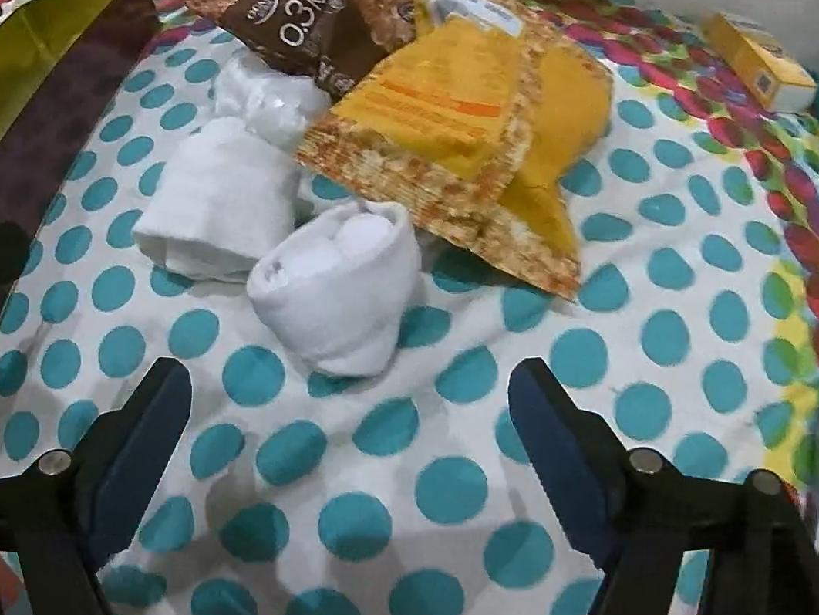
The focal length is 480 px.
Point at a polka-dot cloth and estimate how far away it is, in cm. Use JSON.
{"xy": [341, 547], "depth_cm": 13.2}
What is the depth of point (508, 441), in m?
0.14
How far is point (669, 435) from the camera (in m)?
0.13
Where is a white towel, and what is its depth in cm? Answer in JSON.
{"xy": [220, 209], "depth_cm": 17.0}
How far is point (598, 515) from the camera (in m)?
0.06
